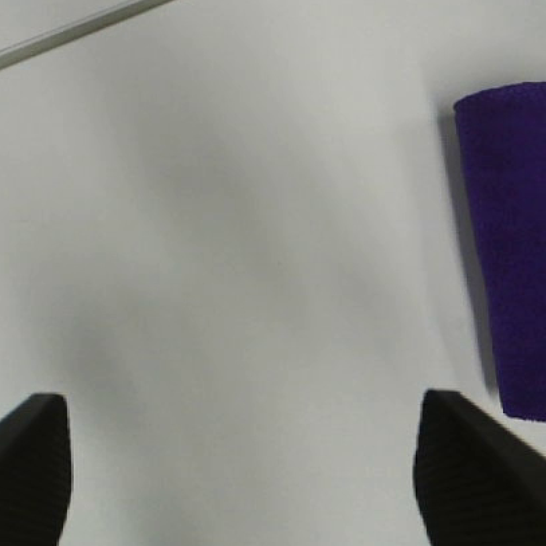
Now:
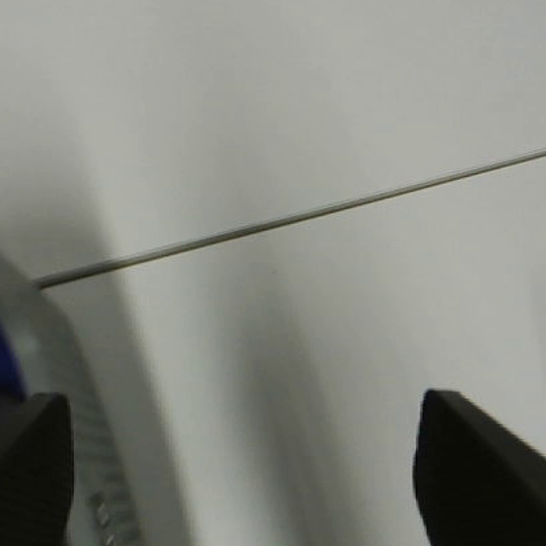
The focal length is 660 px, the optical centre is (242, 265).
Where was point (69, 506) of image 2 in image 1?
on the gripper
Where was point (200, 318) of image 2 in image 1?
out of view
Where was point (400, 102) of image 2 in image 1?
out of view
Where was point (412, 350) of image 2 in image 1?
[171, 288]
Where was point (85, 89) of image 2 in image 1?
out of view
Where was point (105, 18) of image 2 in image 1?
out of view
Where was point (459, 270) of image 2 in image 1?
[235, 141]
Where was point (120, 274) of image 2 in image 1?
out of view
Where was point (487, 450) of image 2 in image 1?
on the gripper
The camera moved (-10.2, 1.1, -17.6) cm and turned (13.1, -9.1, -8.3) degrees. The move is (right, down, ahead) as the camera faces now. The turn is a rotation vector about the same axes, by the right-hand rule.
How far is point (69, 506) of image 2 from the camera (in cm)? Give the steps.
Same point in image 1: it moves with the camera, so can't triangulate
Estimated depth: about 11.8 cm
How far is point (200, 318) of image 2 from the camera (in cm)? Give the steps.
Same point in image 1: out of view, so can't triangulate
Estimated depth: about 44.0 cm
